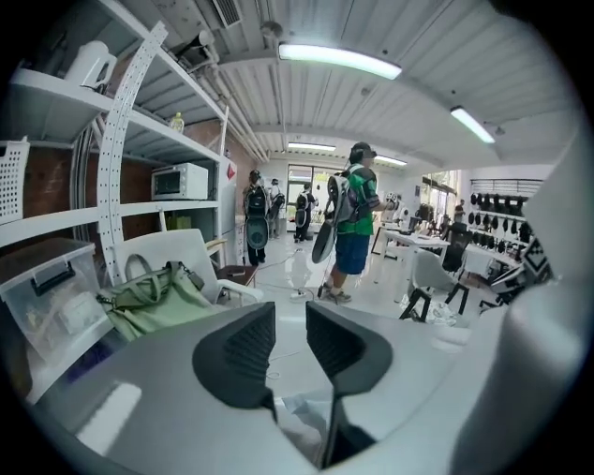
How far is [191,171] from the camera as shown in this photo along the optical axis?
808mm

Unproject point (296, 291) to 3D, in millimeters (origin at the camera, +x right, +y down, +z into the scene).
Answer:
(-4, 667, 1671)

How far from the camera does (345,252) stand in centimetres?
128.9

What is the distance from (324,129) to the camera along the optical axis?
2.76 m

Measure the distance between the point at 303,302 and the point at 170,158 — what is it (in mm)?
1961

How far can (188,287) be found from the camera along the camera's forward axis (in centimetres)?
54.2

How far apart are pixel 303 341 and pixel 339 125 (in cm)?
373.6

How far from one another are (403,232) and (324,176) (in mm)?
3545

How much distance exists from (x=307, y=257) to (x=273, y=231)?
5.587 ft

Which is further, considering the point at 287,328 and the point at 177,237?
the point at 287,328

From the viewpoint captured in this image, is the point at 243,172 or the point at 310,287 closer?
the point at 310,287

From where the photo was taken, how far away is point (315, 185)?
4587mm

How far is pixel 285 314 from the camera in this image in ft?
4.18

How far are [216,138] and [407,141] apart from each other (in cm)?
402.8

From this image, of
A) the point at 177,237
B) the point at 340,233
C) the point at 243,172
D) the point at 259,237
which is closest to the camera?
the point at 177,237

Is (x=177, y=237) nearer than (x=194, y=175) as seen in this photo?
Yes

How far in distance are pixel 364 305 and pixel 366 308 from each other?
0.05 metres

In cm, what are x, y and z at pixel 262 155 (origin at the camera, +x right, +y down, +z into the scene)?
(-104.3, -252.0, 393.9)

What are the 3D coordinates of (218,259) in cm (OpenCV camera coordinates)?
(-80.4, 22.4, 133.6)

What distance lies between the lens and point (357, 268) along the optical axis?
128.4 cm

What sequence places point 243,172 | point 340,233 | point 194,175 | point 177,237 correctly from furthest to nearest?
point 243,172 → point 340,233 → point 194,175 → point 177,237

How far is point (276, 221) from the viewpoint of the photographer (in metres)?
4.24

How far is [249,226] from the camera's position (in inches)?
76.31
